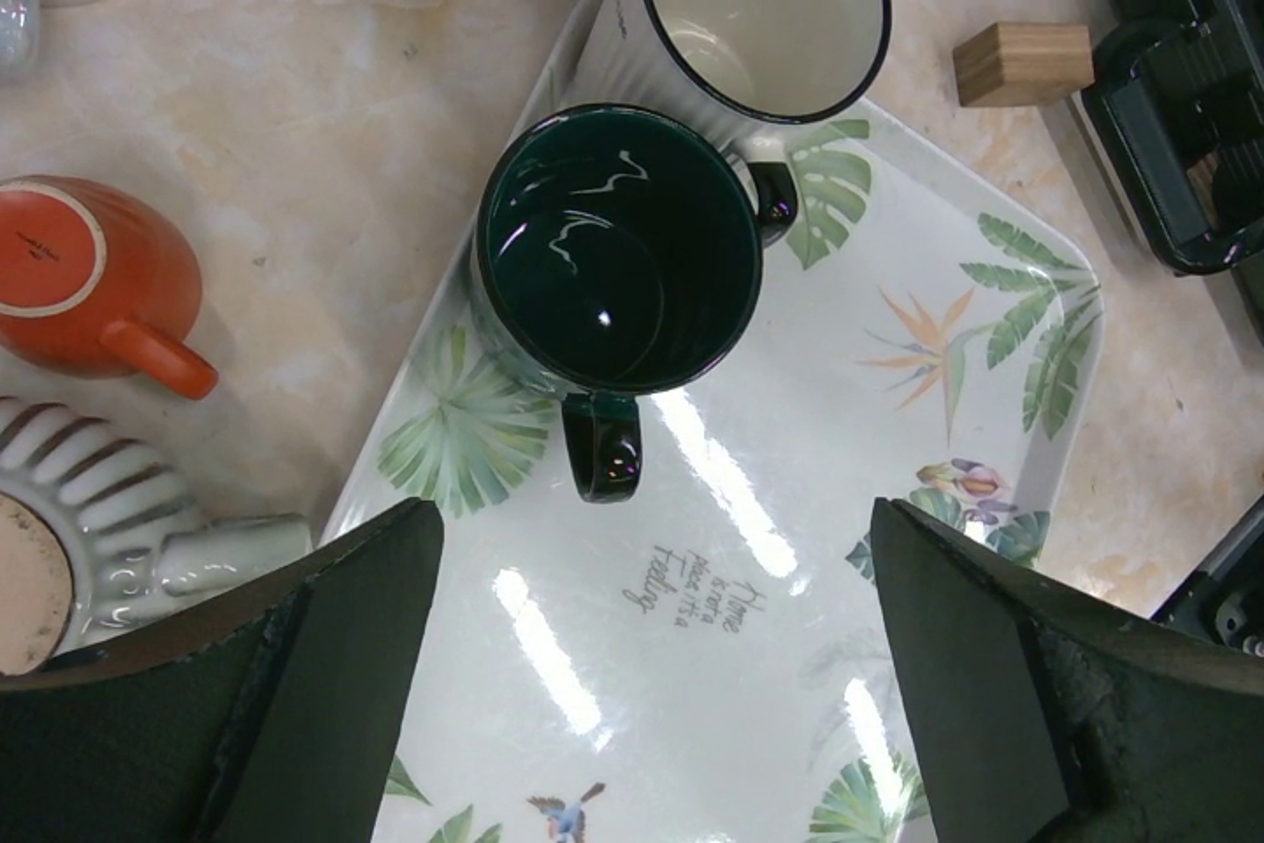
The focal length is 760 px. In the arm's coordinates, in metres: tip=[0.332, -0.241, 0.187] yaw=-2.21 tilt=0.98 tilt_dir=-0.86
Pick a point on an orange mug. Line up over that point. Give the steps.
Orange mug: pixel (69, 264)
Spot straight below the gripper: (524, 498)
Offset right in the image ≈ -0.139 m
Offset up in the image ≈ 0.068 m
Image right, in the arm's axes = (cos(yaw), sin(yaw)) = (cos(-2.21), sin(-2.21)) = (-0.597, -0.803)
Image up, in the arm's axes = (-sin(yaw), cos(yaw)) = (0.803, -0.597)
Move = offset right · image right + offset up · image up = -0.139 · (-0.597, -0.803) + 0.068 · (0.803, -0.597) = (0.138, 0.071) m
Goal = tip + move = (0.332, -0.241) + (0.138, 0.071) = (0.470, -0.170) m
Length of the move = √(0.138² + 0.071²) = 0.155 m
Lined up to begin with (within 0.02 m)? 0.155 ≥ 0.02, so no
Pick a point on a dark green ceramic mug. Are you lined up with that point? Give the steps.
Dark green ceramic mug: pixel (622, 229)
Spot straight below the gripper: (524, 498)
Offset right in the image ≈ 0.034 m
Offset up in the image ≈ 0.108 m
Image right, in the arm's axes = (cos(yaw), sin(yaw)) = (cos(-2.21), sin(-2.21)) = (-0.597, -0.803)
Image up, in the arm's axes = (-sin(yaw), cos(yaw)) = (0.803, -0.597)
Move = offset right · image right + offset up · image up = 0.034 · (-0.597, -0.803) + 0.108 · (0.803, -0.597) = (0.066, -0.092) m
Goal = tip + move = (0.332, -0.241) + (0.066, -0.092) = (0.398, -0.333) m
Length of the move = √(0.066² + (-0.092)²) = 0.113 m
Lined up (within 0.02 m)? 0.113 ≥ 0.02, so no
